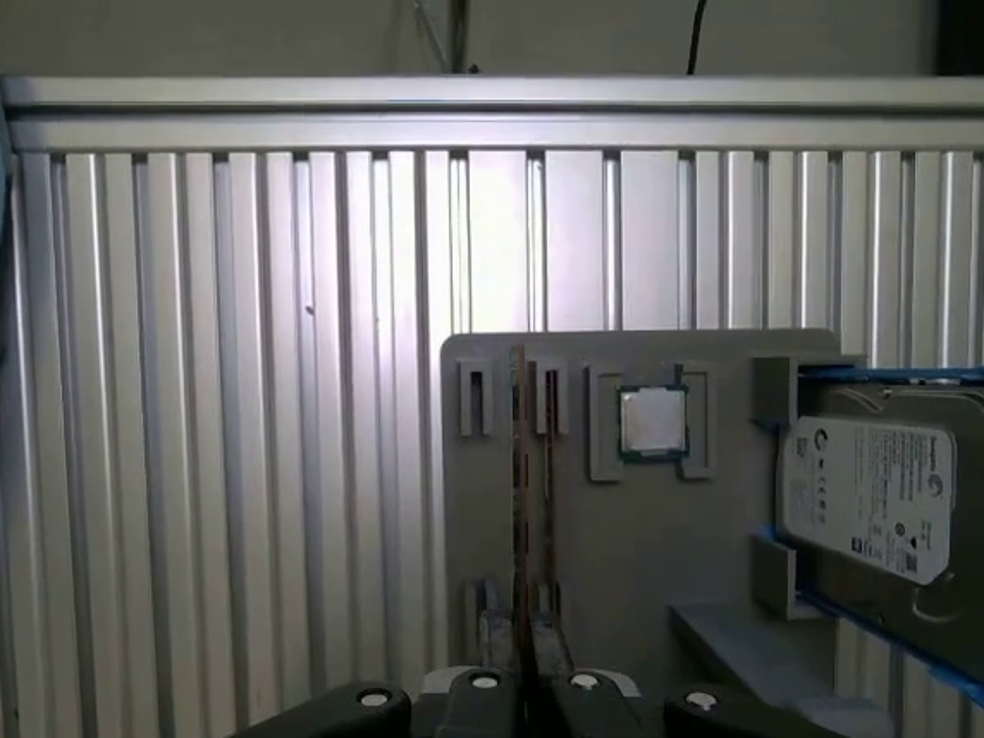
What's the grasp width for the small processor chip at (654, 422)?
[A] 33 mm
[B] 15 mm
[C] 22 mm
A
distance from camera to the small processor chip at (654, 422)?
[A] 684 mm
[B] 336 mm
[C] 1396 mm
B
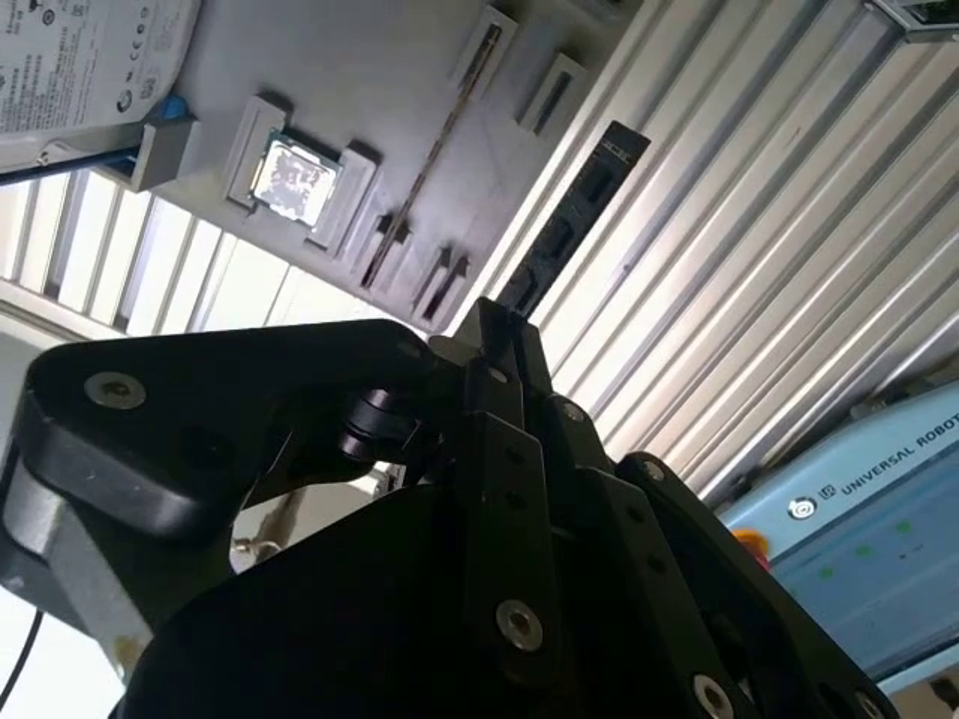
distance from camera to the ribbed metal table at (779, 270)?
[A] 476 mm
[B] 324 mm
B
